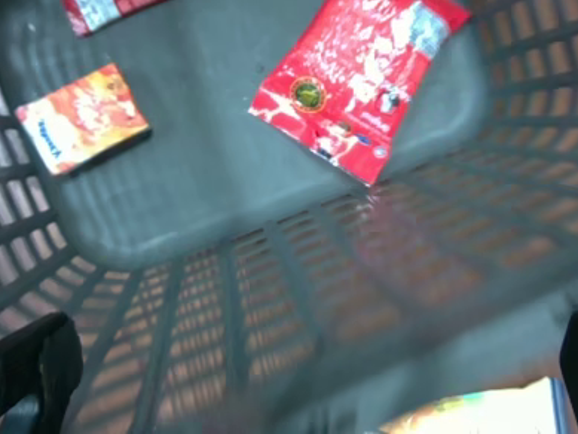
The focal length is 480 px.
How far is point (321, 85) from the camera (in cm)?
37.0
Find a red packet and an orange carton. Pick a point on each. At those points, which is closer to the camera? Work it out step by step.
Red packet: at (339, 89), depth ≈ 36.9 cm
Orange carton: at (85, 116), depth ≈ 33.1 cm
Comparison: 33.1 < 36.9
Closer: orange carton
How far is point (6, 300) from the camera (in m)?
0.267
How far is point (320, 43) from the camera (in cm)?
37.0
